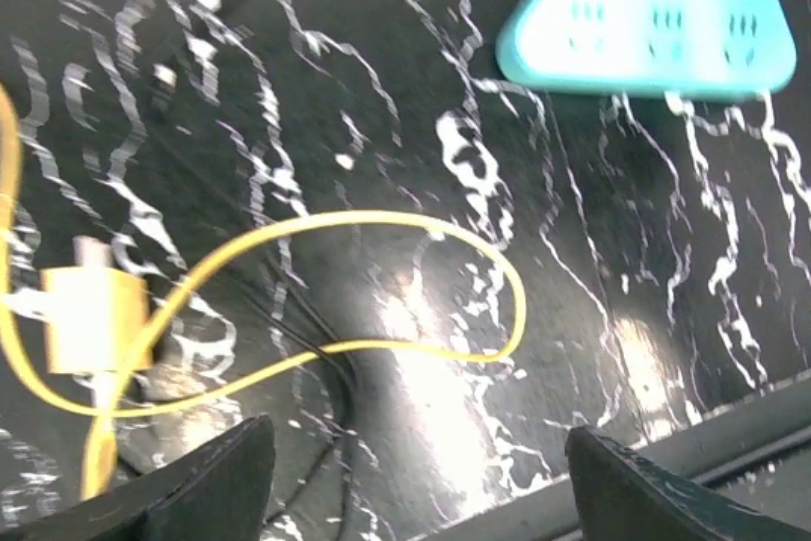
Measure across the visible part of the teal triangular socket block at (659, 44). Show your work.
Real span ≈ 15.2 cm
Endpoints: (497, 44), (793, 44)
Apparent span = 793 - 497 = 296 px
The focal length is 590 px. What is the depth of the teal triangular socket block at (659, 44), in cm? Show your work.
Depth = focal length · real span / apparent span = 590 · 15.2 / 296 = 30.3 cm
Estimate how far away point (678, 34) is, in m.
0.284
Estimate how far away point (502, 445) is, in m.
0.319
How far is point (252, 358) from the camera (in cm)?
29.0
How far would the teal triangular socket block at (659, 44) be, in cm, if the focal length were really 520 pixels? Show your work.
Depth = focal length · real span / apparent span = 520 · 15.2 / 296 = 26.7 cm
